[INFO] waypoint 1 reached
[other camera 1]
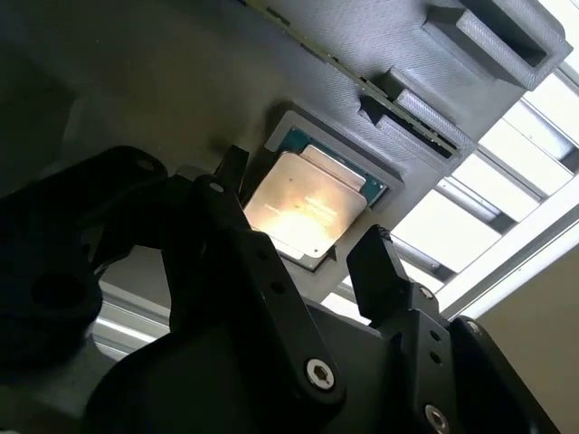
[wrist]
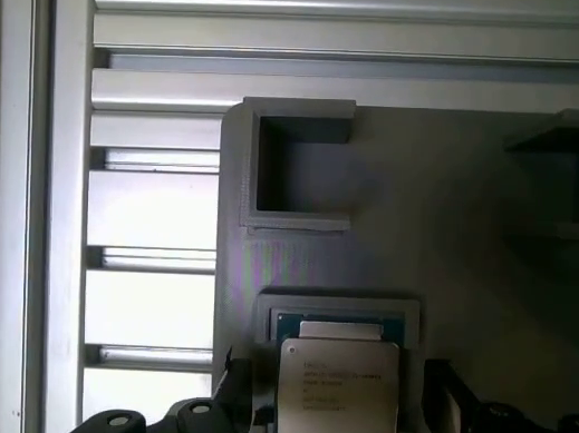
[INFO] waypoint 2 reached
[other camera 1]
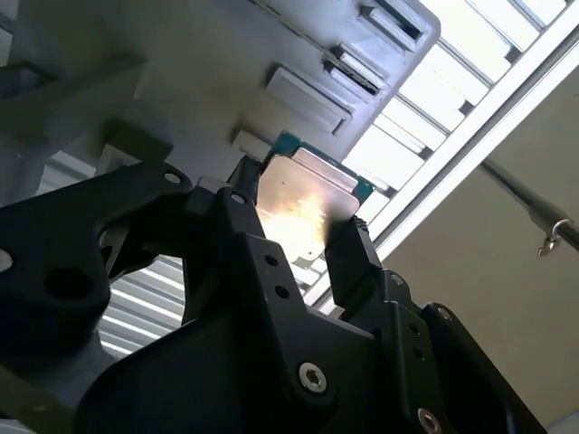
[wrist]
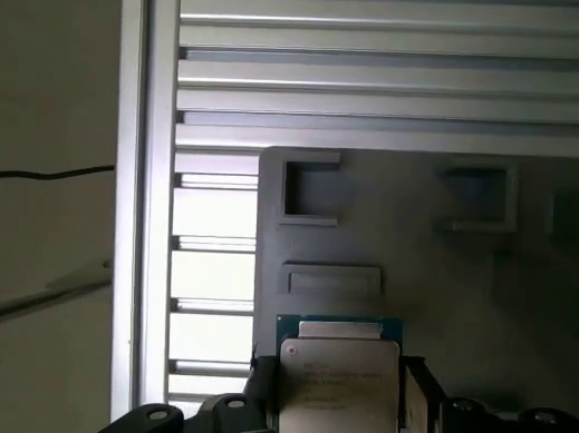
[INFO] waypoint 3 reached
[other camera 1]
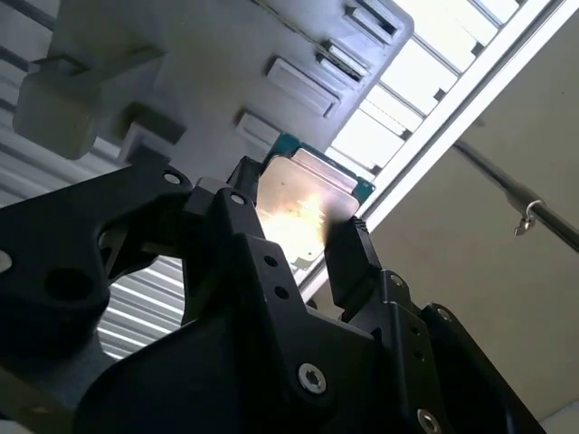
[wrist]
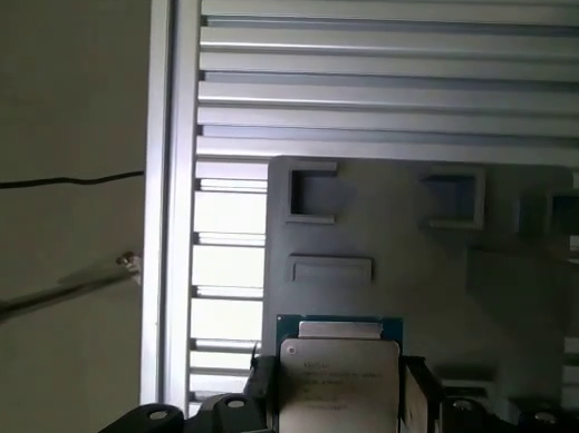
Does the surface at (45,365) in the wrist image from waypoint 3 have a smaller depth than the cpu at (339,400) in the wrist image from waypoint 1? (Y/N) N
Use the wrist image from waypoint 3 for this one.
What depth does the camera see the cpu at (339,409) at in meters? About 0.152 meters
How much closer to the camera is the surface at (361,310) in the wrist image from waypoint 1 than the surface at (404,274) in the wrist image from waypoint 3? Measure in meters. 0.157 meters
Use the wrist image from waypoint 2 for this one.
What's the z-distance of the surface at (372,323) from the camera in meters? About 0.158 meters
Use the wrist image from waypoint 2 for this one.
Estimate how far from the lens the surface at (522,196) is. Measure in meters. About 0.263 meters
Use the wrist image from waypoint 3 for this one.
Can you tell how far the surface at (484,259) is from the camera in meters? About 0.306 meters
